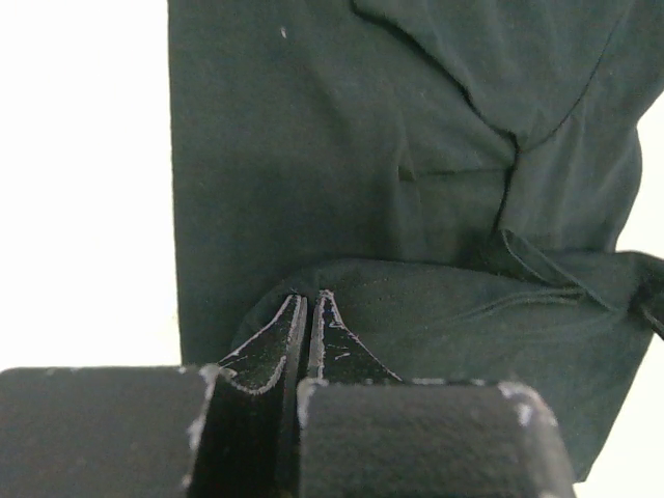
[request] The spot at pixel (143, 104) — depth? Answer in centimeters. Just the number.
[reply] 15.5
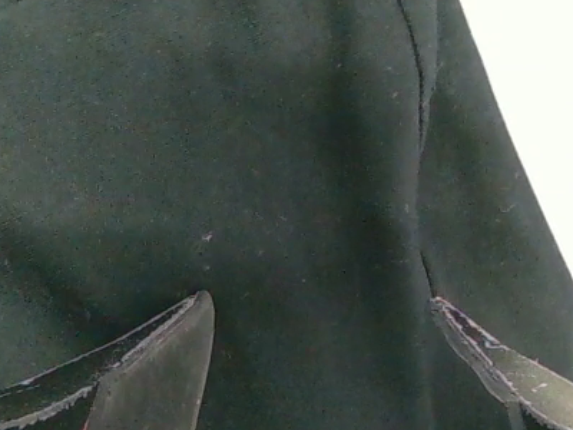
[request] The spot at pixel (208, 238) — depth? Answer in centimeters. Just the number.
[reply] 14.6
